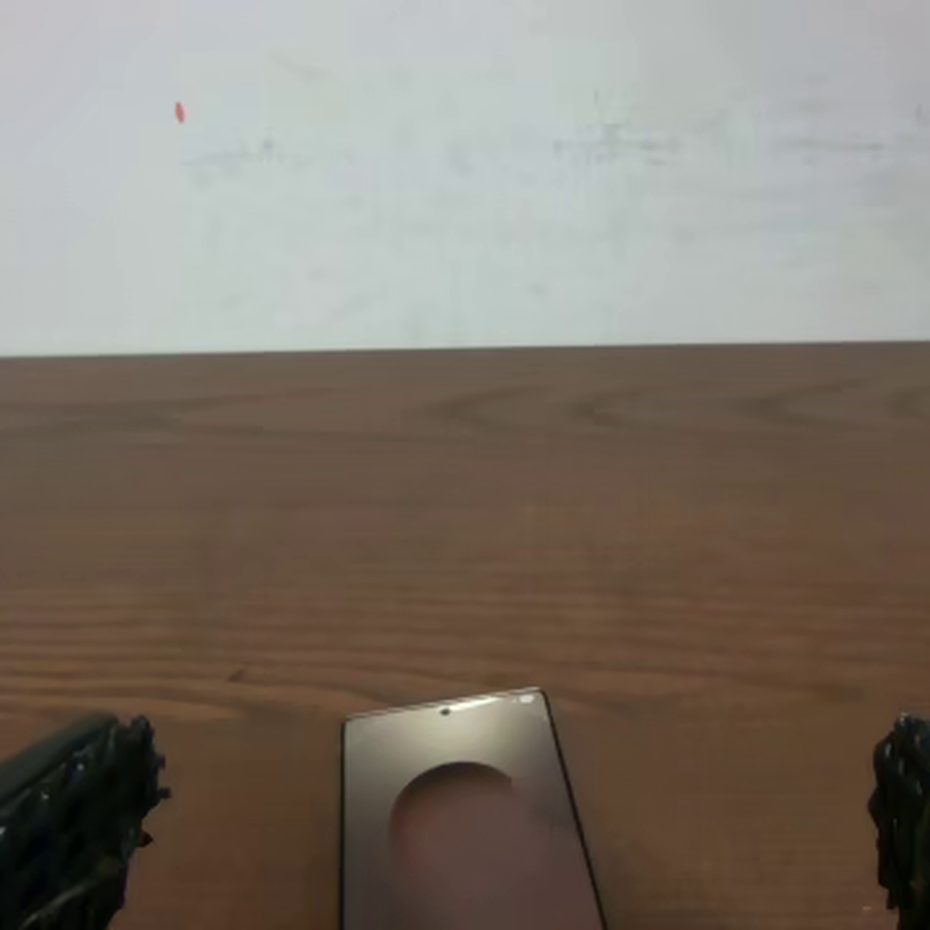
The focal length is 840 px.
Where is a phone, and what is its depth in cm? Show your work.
Location: (463, 840)
Endpoints: (342, 809), (574, 809)
Span in the image = 574 - 342 = 232 px
Physical span ≈ 7.8 cm
Distance = focal length × physical span / span in the image = 840 × 7.8 / 232 = 28.2 cm
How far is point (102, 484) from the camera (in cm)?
45.4
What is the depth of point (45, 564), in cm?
39.6
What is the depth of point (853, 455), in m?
0.476
